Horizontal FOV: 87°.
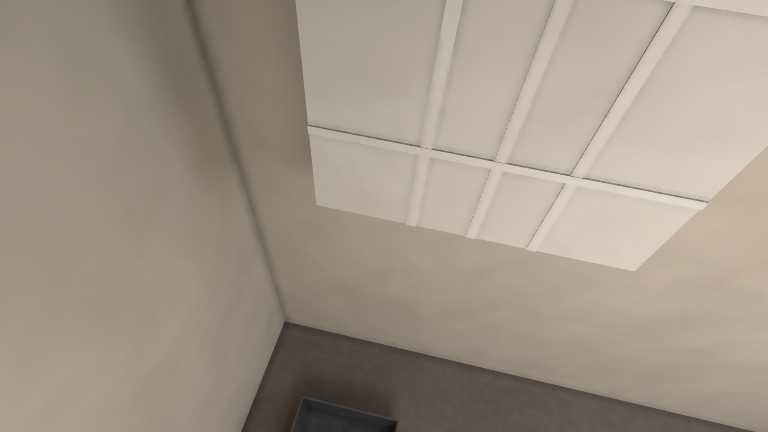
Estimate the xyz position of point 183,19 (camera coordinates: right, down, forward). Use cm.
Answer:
(-49.4, -48.4, 99.3)

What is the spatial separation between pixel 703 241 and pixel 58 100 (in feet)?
5.477

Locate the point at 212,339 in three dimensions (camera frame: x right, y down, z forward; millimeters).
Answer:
(-647, 466, 1522)

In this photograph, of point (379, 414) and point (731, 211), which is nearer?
point (731, 211)

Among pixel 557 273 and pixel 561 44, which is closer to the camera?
pixel 561 44

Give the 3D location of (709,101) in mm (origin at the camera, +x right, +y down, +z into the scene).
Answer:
(508, -179, 629)

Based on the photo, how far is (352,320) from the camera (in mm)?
2240

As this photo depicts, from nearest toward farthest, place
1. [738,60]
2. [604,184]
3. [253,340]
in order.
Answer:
[738,60]
[604,184]
[253,340]

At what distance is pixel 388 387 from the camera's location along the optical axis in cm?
225.6

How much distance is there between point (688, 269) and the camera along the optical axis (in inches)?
53.14

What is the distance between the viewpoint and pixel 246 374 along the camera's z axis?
1.976 metres

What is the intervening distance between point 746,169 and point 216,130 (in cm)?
146.3

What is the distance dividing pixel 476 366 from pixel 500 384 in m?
0.159

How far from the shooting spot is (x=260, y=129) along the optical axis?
4.183ft

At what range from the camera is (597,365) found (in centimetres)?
202.7

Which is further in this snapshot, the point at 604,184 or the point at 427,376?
the point at 427,376

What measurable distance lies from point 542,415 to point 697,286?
3.925 feet

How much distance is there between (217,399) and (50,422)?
35.74 inches

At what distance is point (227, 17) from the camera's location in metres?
1.006

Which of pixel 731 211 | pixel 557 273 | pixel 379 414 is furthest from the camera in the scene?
pixel 379 414

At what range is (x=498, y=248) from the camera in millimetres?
1479

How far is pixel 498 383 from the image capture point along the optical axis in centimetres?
230.9

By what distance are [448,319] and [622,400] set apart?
120.9 cm
